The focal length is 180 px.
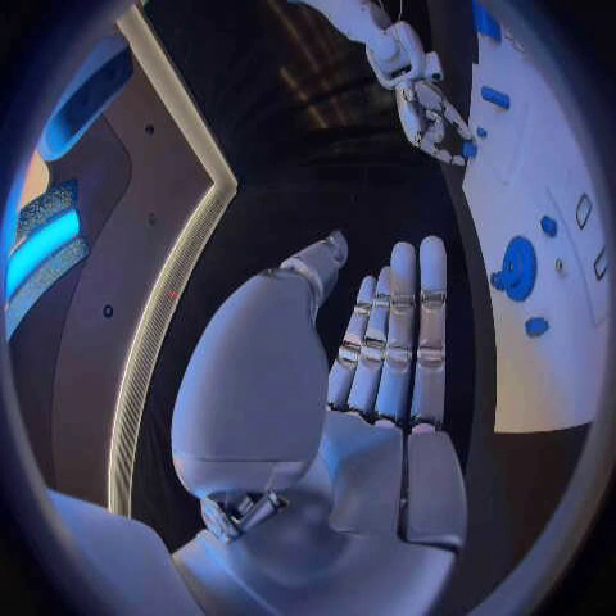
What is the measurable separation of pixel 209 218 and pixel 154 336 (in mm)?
945

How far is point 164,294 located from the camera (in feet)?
3.610

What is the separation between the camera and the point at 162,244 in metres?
1.108

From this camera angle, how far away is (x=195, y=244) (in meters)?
1.282

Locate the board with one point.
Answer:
(539, 361)

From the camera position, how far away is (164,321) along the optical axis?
108.6 centimetres

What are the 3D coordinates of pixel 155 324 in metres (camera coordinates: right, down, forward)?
(-1.196, 0.100, 1.038)

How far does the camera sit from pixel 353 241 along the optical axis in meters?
0.759

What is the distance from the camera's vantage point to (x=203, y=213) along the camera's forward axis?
4.358 ft

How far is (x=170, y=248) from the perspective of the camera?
1169mm

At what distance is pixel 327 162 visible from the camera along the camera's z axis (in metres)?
1.065

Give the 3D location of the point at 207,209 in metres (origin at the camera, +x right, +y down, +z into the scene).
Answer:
(-0.949, -0.726, 1.353)
